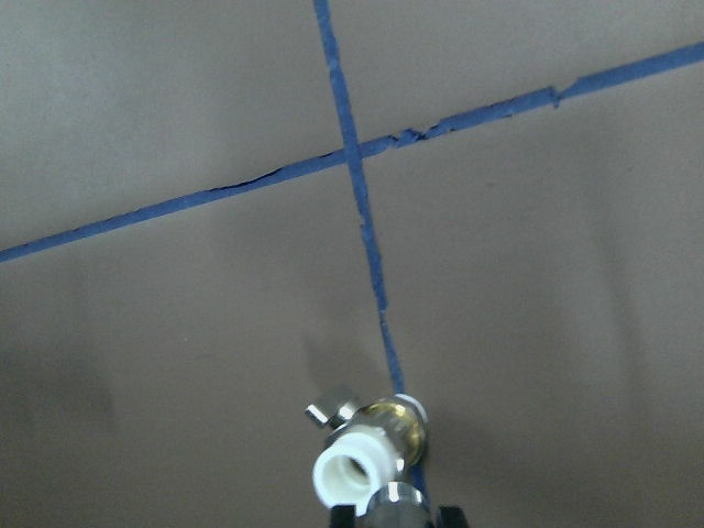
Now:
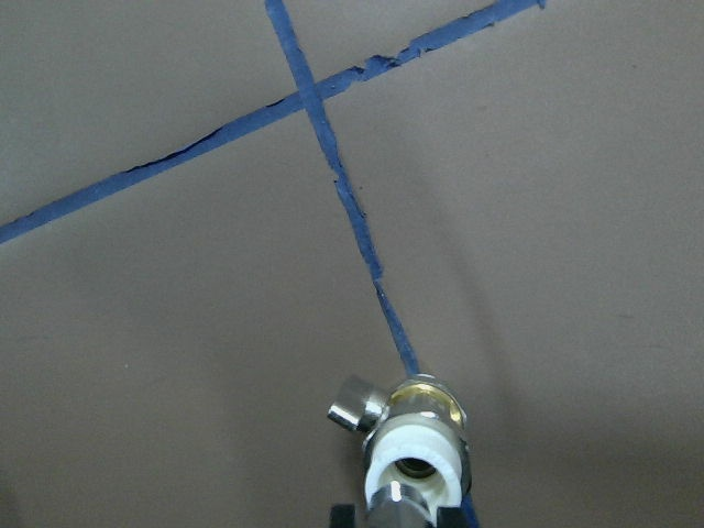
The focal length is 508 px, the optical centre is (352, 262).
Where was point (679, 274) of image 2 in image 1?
[542, 413]
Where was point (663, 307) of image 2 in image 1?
[522, 436]
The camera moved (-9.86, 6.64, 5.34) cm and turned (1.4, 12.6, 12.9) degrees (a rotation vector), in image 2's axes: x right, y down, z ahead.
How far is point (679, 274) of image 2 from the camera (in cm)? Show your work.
Same point in image 1: (542, 413)
Lens distortion: small
Corrected for the turn = (542, 413) rotated by (-1.4, -12.6, -12.9) degrees = (452, 385)
Disparity in x = 452 - 679 = -227 px
Pixels from centre = 452 - 352 = 100 px
Depth = (focal length * move right - pixels from centre * move ahead) / disparity = (508 * (-9.86) - 100 * 5.34) / (-227) = (-5008.88 - 534) / (-227) = -5542.88 / (-227) = 24.4 cm
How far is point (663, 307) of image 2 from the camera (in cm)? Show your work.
Same point in image 1: (522, 436)
Lens distortion: small
Corrected for the turn = (522, 436) rotated by (-1.4, -12.6, -12.9) degrees = (440, 412)
Disparity in x = 440 - 663 = -223 px
Pixels from centre = 440 - 352 = 88 px
Depth = (focal length * move right - pixels from centre * move ahead) / disparity = (508 * (-9.86) - 88 * 5.34) / (-223) = (-5008.88 - 469.92) / (-223) = -5478.8 / (-223) = 24.6 cm
